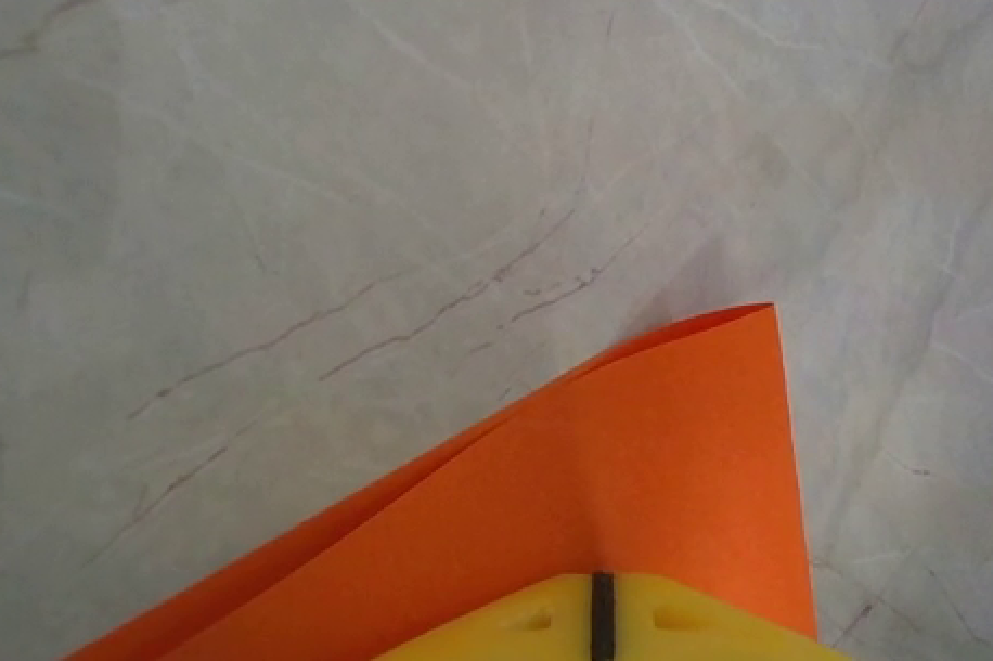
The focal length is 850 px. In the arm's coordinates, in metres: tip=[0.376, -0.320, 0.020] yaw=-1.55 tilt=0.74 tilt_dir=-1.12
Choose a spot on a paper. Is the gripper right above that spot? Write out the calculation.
Paper: pixel (642, 460)
Spot straight below the gripper: (591, 613)
Gap right in the picture ≈ 0.006 m
Gap up in the picture ≈ 0.017 m
Picture right, in the arm's axes = (cos(yaw), sin(yaw)) = (cos(-1.55), sin(-1.55)) = (0.021, -1.000)
Picture up, in the arm's axes = (-sin(yaw), cos(yaw)) = (1.000, 0.021)
Move = gap right · picture right + gap up · picture up = 0.006 · (0.021, -1.000) + 0.017 · (1.000, 0.021) = (0.017, -0.006) m
Target = tip + move = (0.376, -0.320) + (0.017, -0.006) = (0.393, -0.326) m
Length of the move = √(0.017² + (-0.006)²) = 0.018 m
Lined up (within 0.02 m)? 0.018 < 0.02, so yes
